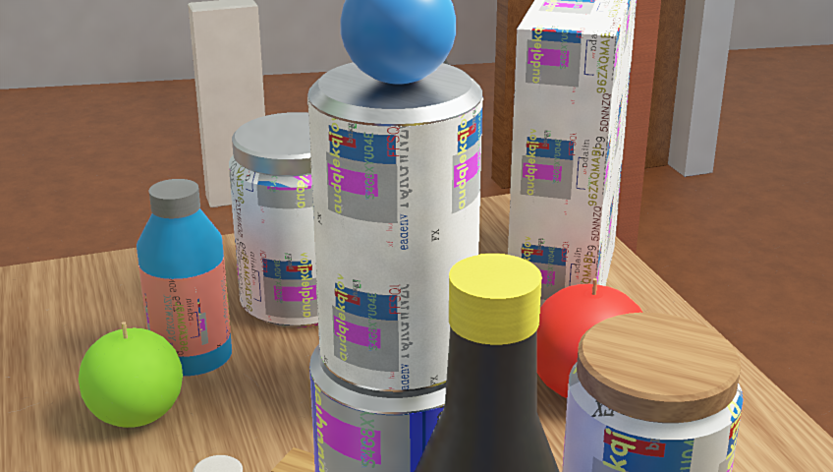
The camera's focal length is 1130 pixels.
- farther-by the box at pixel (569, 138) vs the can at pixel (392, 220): 270 mm
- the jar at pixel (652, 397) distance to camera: 493 mm
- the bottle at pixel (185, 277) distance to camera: 691 mm
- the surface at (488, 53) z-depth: 4119 mm
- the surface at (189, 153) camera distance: 3373 mm
